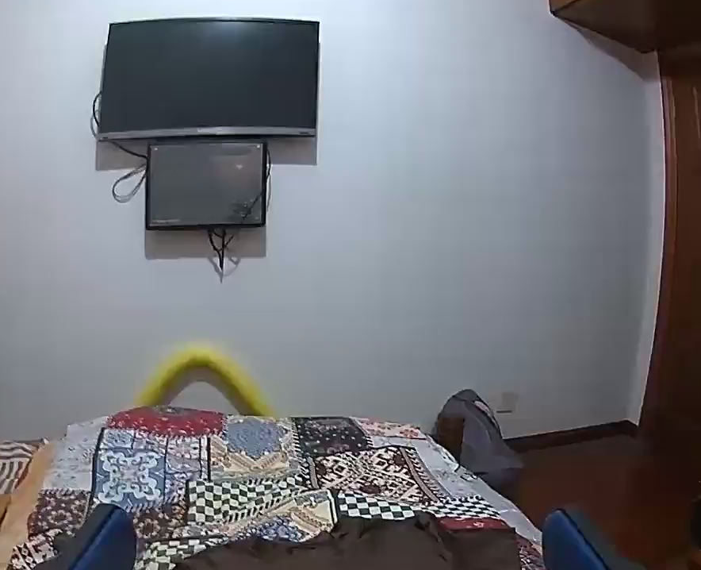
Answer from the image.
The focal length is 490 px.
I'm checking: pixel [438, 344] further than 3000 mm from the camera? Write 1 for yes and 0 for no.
0
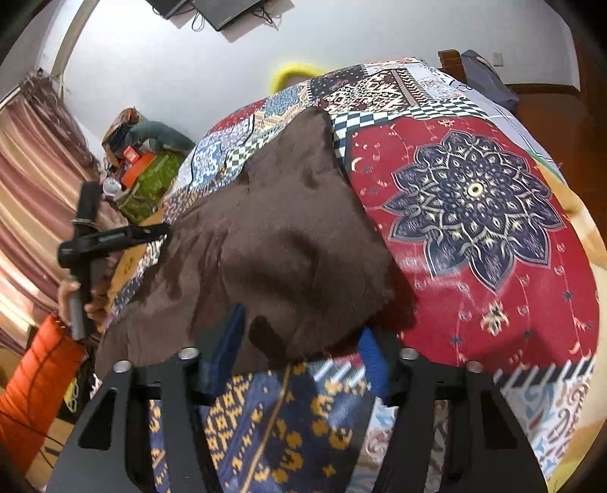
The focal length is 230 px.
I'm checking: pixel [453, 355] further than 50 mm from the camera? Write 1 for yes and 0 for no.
1
